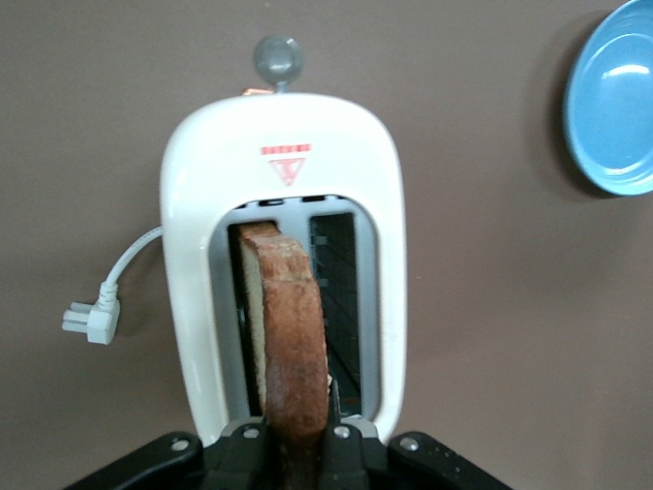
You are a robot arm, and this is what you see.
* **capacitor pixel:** Capacitor not found
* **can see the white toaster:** YES
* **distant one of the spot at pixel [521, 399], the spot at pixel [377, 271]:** The spot at pixel [521, 399]
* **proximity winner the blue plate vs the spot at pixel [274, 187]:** The spot at pixel [274, 187]
